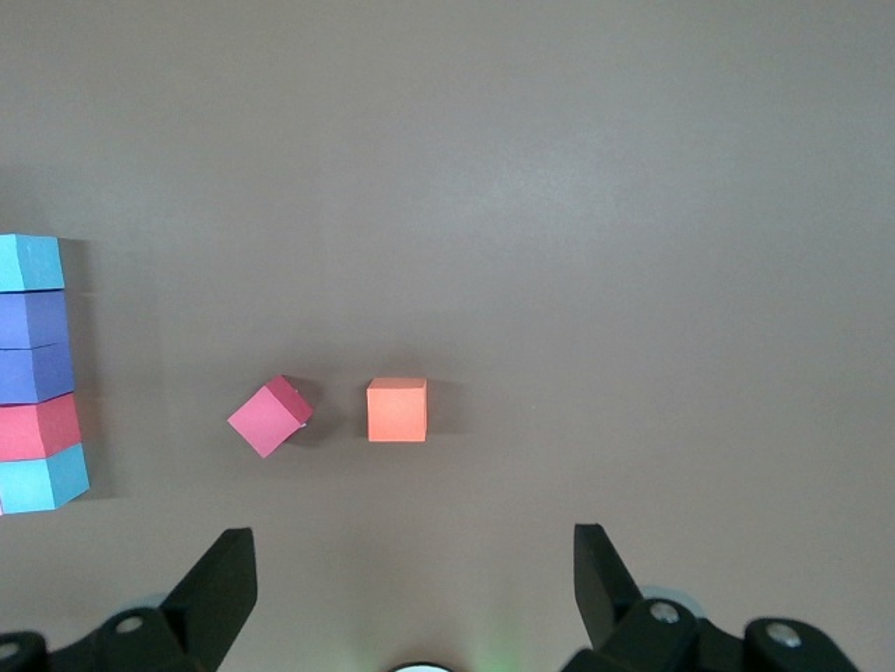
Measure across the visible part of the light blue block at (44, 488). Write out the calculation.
Real span ≈ 5.7 cm
Endpoints: (37, 459), (49, 508)
Span in pixels = sqrt((49 - 37)^2 + (508 - 459)^2) = 50 px
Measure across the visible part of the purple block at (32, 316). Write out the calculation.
Real span ≈ 6.1 cm
Endpoints: (31, 291), (34, 347)
Span in pixels = sqrt((34 - 31)^2 + (347 - 291)^2) = 56 px
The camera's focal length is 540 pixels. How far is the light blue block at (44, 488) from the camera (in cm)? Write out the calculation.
Depth = focal length * real span / span in pixels = 540 * 5.7 / 50 = 61.6 cm
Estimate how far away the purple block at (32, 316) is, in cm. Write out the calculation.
Depth = focal length * real span / span in pixels = 540 * 6.1 / 56 = 58.8 cm
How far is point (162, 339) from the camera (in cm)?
63.7
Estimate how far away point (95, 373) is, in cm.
64.4
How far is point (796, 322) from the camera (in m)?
0.630
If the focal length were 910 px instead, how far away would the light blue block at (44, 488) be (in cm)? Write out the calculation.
Depth = focal length * real span / span in pixels = 910 * 5.7 / 50 = 103.7 cm
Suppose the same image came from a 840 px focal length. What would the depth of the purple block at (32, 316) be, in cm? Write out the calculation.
Depth = focal length * real span / span in pixels = 840 * 6.1 / 56 = 91.5 cm
